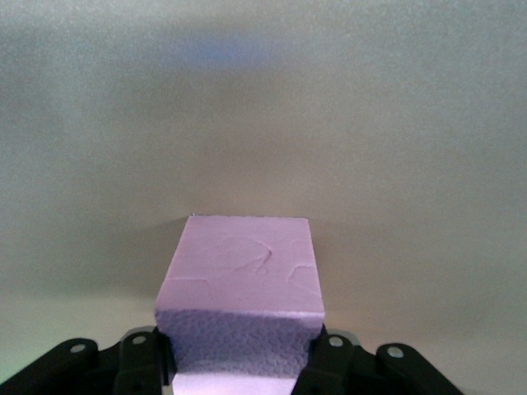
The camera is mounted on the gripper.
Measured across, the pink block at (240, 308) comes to 2.3 inches.
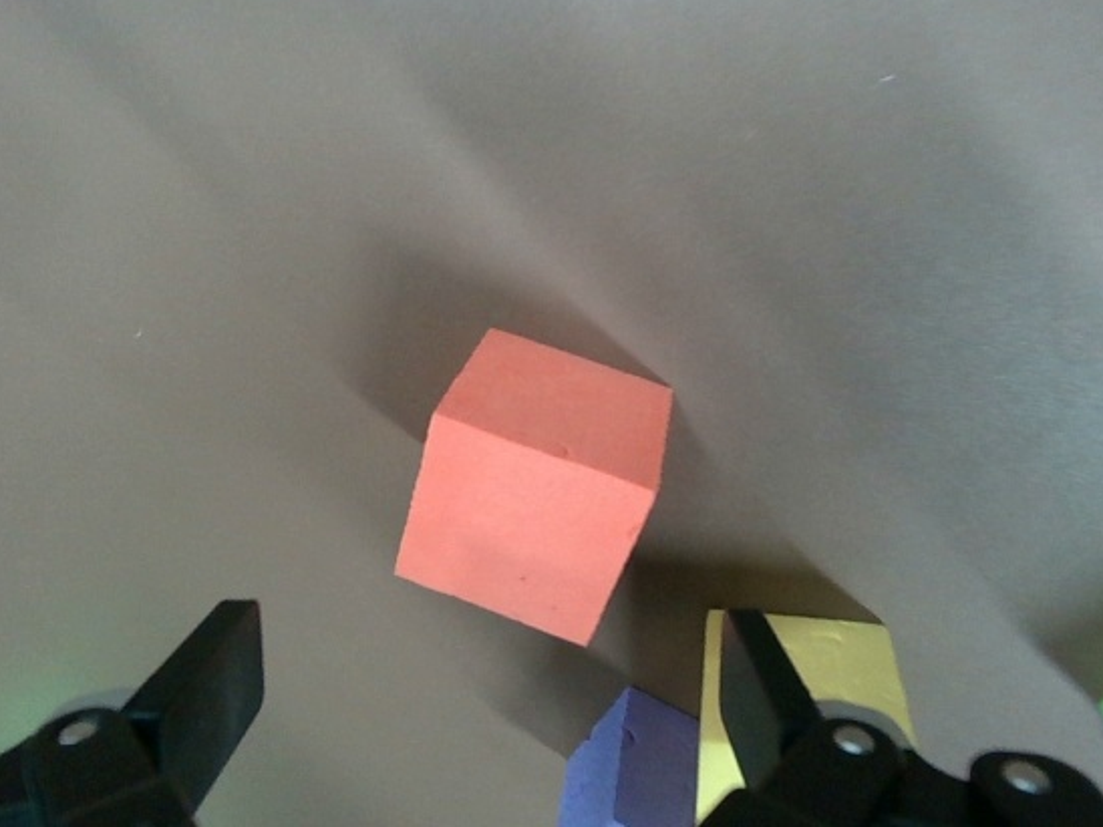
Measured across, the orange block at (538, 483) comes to 2.4 inches.
